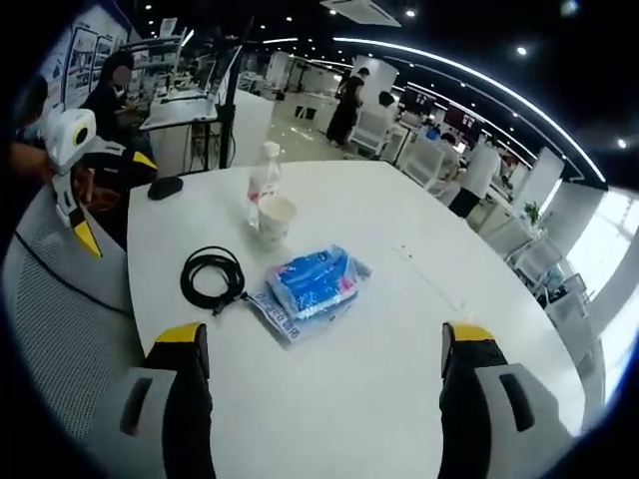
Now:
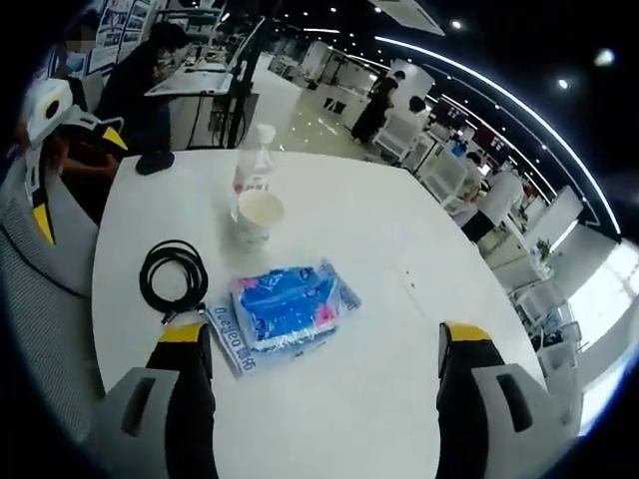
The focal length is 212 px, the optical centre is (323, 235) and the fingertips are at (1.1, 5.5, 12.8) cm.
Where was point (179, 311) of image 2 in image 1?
[226, 303]
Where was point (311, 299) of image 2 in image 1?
[333, 273]
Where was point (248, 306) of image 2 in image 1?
[287, 285]
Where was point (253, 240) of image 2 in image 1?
[275, 238]
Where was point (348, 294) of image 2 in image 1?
[360, 267]
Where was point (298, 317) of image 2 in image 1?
[325, 289]
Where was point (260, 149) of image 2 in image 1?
[269, 161]
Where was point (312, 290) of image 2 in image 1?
[331, 266]
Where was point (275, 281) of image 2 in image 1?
[300, 265]
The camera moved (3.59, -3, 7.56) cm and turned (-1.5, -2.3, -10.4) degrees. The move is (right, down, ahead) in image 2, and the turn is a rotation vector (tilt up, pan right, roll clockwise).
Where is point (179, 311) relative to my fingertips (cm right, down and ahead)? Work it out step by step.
In image 1: (226, 303)
Lens distortion: too large to triangulate
Depth by eye ≈ 20.9 cm
Right of the camera ≈ -18.2 cm
Down from the camera ≈ 9.6 cm
Offset = (right, down, depth) − fingertips = (-18.2, 9.6, 20.9) − (1.1, 5.5, 12.8) = (-19.3, 4.1, 8.1) cm
Between the fingers? no
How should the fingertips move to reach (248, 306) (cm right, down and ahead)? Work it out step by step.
In image 1: (287, 285)
Lens distortion: too large to triangulate
Depth by eye ≈ 22.6 cm
Right of the camera ≈ -8.8 cm
Down from the camera ≈ 8.3 cm
Offset = (right, down, depth) − fingertips = (-8.8, 8.3, 22.6) − (1.1, 5.5, 12.8) = (-9.9, 2.8, 9.8) cm
Between the fingers? no
